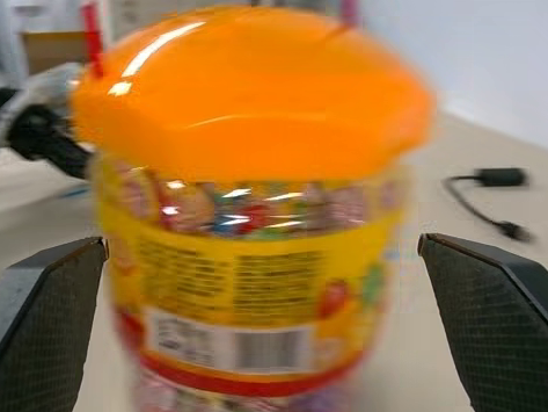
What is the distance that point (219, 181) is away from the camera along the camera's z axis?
5.47 inches

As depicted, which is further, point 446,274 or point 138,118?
point 138,118

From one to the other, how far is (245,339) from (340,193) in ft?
0.207

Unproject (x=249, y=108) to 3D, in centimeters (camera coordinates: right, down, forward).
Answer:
(-0.7, -2.8, 13.2)

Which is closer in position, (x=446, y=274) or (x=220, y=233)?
(x=446, y=274)

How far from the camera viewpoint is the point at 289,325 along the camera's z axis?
16.4 cm

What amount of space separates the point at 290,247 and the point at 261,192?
0.069ft

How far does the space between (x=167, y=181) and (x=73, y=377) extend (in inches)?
3.14

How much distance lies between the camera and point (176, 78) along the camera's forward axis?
5.47 inches

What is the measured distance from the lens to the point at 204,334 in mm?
166

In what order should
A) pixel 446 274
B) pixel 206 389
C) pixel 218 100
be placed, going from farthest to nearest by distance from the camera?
pixel 206 389 → pixel 218 100 → pixel 446 274

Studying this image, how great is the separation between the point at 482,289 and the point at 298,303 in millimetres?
88

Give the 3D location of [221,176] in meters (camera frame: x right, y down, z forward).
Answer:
(-0.016, -0.009, 0.136)

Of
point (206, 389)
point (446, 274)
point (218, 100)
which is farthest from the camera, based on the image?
point (206, 389)

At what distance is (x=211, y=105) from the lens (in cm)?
13.1

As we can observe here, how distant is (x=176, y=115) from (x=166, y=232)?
4.1 centimetres

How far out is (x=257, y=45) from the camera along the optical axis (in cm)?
15.4

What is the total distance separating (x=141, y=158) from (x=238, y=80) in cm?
3.8

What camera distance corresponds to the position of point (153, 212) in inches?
5.99

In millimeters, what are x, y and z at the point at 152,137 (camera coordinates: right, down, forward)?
(-36, -20, 134)

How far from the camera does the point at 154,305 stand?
16.8cm

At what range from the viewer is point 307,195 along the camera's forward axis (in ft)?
0.487

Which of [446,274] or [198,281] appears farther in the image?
[198,281]
